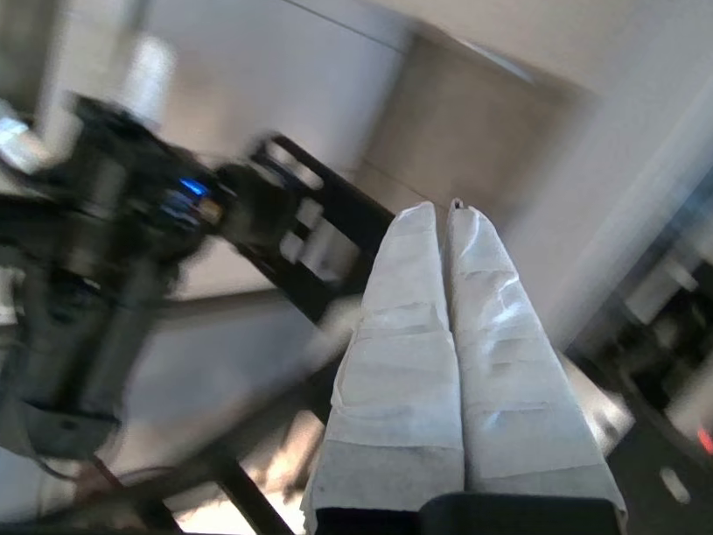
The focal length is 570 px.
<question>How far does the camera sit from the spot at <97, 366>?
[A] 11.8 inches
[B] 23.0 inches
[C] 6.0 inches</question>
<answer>[B] 23.0 inches</answer>
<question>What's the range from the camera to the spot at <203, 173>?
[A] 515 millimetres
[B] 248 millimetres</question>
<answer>[A] 515 millimetres</answer>
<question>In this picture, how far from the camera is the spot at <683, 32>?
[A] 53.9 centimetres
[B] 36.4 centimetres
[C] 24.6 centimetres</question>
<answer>[B] 36.4 centimetres</answer>
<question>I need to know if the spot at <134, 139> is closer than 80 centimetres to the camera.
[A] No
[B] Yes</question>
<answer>[B] Yes</answer>
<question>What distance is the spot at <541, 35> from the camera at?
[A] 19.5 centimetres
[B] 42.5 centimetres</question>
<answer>[B] 42.5 centimetres</answer>
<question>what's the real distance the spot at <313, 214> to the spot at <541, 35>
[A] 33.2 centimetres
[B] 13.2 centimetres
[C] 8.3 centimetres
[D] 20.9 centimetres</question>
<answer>[A] 33.2 centimetres</answer>
